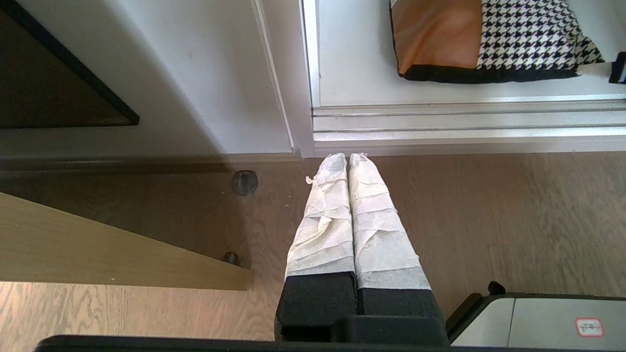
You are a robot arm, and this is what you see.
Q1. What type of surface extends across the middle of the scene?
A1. The surface is a brown floor with a wood-grain appearance.

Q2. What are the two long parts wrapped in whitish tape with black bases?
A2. The gripper's fingers

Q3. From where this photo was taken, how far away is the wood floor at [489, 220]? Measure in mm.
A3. 730mm

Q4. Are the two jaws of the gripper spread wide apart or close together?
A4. The two jaws of the gripper are close together.

